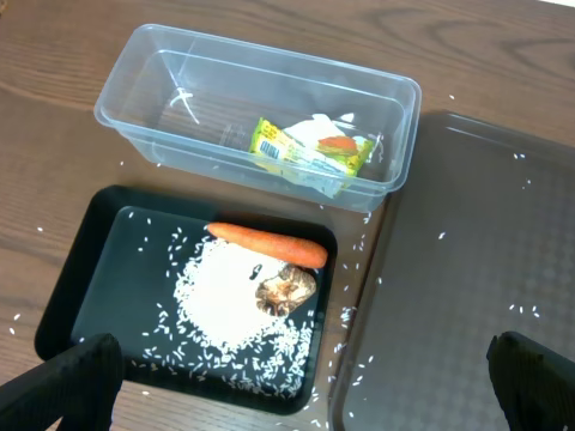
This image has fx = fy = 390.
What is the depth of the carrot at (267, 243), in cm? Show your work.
Real span ≈ 13.5 cm
Edge pixels: (208, 229), (326, 258)
Apparent span = sqrt((326 - 208)^2 + (258 - 229)^2) = 122 px
Depth = focal length * real span / apparent span = 390 * 13.5 / 122 = 43.2 cm
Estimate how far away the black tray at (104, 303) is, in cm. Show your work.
Real span ≈ 27.6 cm
Edge pixels: (64, 266), (323, 324)
Apparent span = sqrt((323 - 64)^2 + (324 - 266)^2) = 265 px
Depth = focal length * real span / apparent span = 390 * 27.6 / 265 = 40.6 cm
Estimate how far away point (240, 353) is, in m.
0.399
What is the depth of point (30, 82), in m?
0.514
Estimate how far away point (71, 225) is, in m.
0.447
